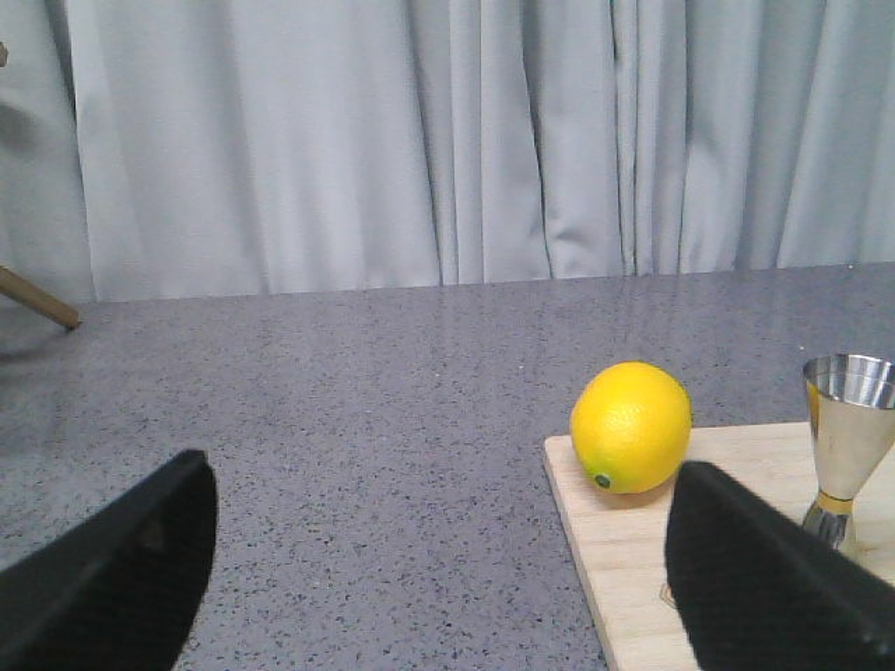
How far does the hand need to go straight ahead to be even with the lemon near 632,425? 0.235 metres
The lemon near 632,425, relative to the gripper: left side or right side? Right
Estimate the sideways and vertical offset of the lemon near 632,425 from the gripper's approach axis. 0.105 metres to the right, 0.122 metres down
